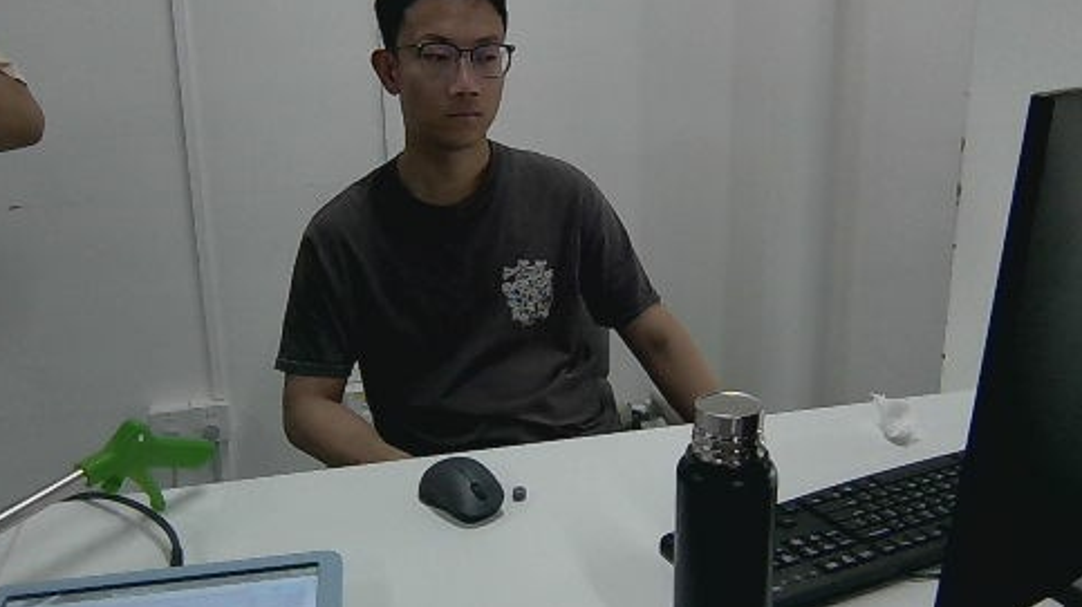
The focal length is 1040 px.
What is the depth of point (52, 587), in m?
0.88
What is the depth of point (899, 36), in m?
1.99
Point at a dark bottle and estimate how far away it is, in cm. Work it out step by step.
Pixel: (726, 478)
Endpoints: (674, 545), (771, 548)
Apparent size = sqrt((771 - 674)^2 + (548 - 545)^2) = 97 px
True size ≈ 6.7 cm
Depth = focal length * true size / apparent size = 1040 * 6.7 / 97 = 71.8 cm
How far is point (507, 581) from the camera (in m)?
0.93
